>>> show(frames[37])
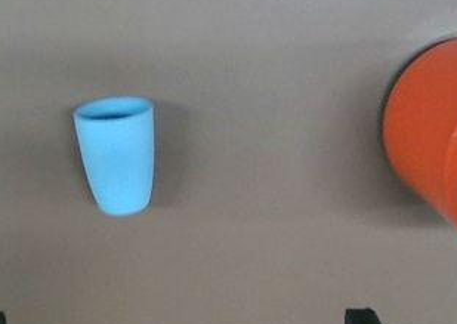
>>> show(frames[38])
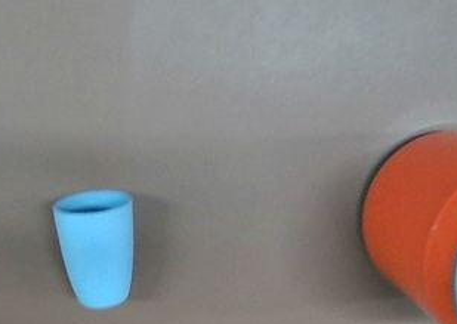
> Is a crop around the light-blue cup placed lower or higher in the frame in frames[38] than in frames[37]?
lower
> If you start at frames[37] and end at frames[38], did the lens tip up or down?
up
